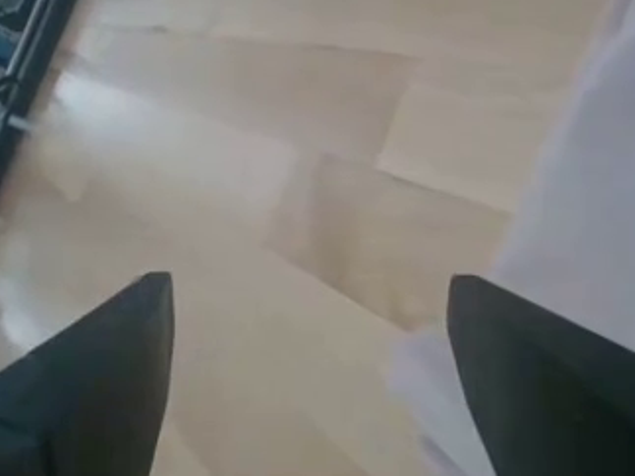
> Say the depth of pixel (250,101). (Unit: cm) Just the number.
32.6
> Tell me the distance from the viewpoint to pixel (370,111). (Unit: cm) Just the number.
25.5
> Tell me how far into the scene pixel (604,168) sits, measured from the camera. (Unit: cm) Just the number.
16.9
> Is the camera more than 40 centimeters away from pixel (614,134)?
No
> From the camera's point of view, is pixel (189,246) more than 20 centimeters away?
Yes
